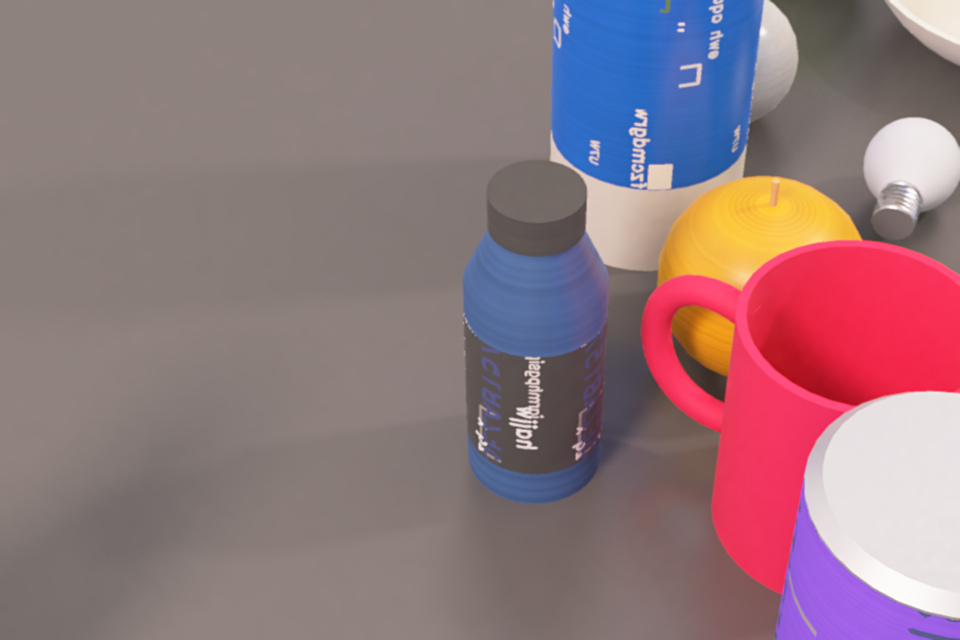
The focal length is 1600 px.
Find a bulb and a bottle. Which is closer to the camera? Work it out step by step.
Bulb: at (909, 173), depth ≈ 61.8 cm
Bottle: at (535, 337), depth ≈ 48.5 cm
Depths: 48.5 < 61.8
Closer to the camera: bottle
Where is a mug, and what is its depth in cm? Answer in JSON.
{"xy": [822, 344], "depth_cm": 52.7}
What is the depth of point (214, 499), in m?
0.541
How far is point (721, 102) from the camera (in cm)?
57.6
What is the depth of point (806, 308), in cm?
51.4
